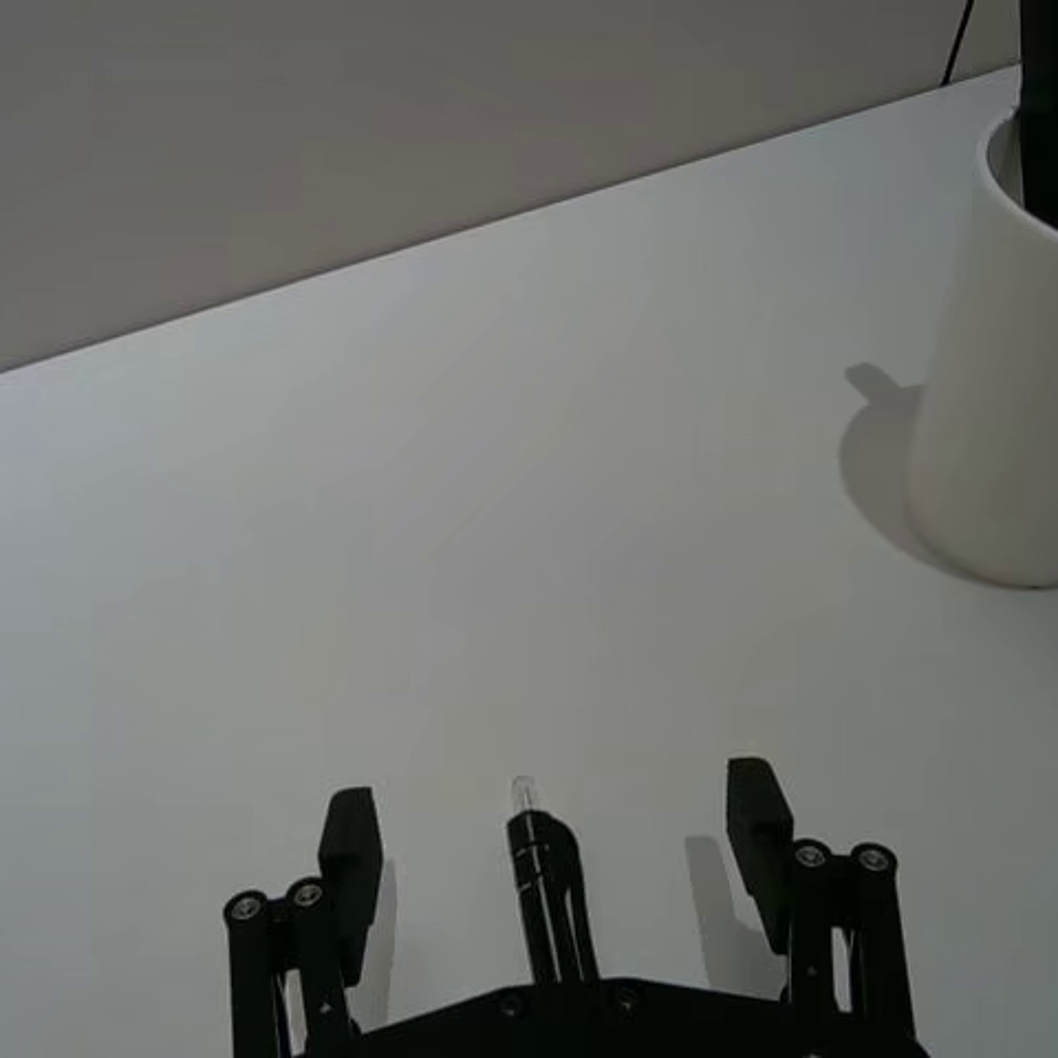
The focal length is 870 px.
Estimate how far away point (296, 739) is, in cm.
22.7
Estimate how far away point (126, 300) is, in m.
0.334
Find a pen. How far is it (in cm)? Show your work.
Position in the image: (545, 858)
Opposite edges: (517, 885), (580, 874)
Size in the image = sqrt((580 - 517)^2 + (885 - 874)^2) = 64 px
Real size: about 1.5 cm
Distance from the camera = focal length * real size / size in the image = 870 * 1.5 / 64 = 20.4 cm
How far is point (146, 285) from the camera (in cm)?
33.4
